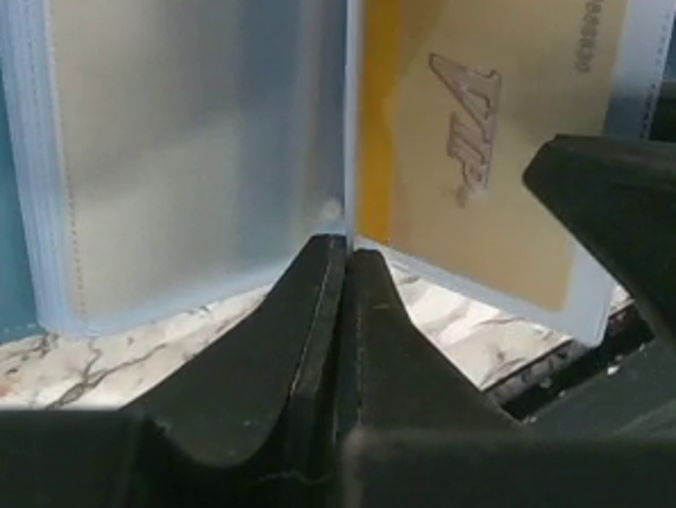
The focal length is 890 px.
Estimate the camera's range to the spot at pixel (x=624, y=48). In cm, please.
14.7 cm
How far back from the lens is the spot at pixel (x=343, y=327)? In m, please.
0.108 m
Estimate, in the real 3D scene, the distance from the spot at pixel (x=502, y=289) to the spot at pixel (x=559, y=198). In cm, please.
3.9 cm
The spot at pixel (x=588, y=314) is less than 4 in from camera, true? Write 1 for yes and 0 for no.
0
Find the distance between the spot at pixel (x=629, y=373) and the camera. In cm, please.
32.9 cm
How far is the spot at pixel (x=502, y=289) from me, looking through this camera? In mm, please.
188 mm
